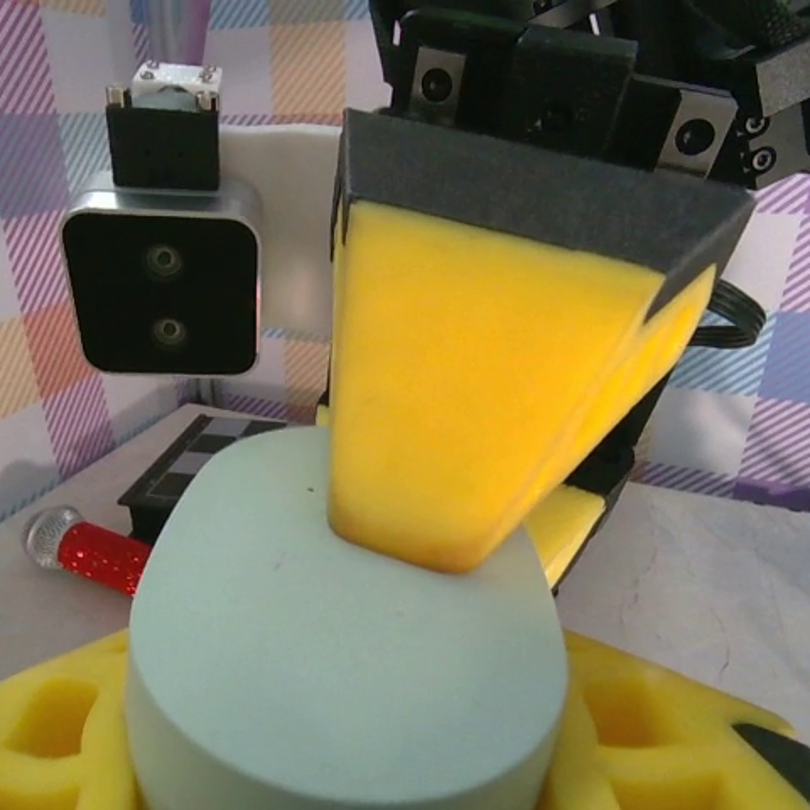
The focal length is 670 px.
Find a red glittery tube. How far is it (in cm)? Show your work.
Pixel: (93, 552)
Edges: (92, 579), (110, 532)
Apparent size = √((110 − 92)² + (579 − 532)²) = 50 px
Real size ≈ 3.7 cm
Distance = focal length × real size / apparent size = 670 × 3.7 / 50 = 49.6 cm
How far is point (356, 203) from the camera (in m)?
0.06
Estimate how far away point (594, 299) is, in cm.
5.7
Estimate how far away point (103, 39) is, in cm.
67.5
